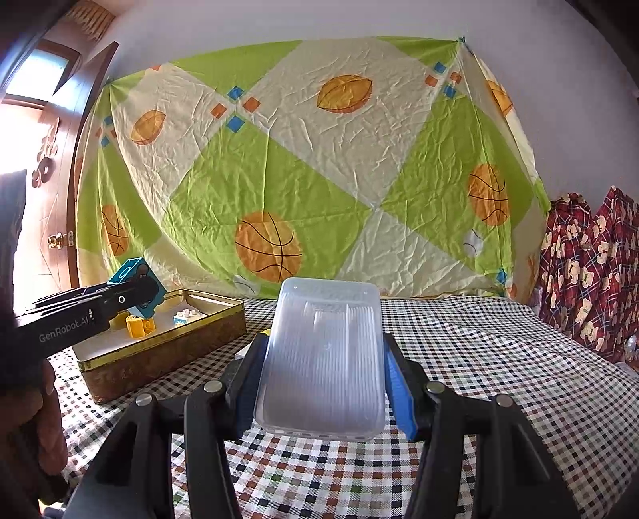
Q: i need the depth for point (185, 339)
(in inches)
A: approx. 10.6 in
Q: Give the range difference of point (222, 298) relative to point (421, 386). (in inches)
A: approx. 13.6 in
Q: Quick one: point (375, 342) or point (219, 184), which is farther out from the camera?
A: point (219, 184)
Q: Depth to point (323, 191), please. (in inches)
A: approx. 20.6 in
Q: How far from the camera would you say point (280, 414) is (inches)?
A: approx. 3.2 in
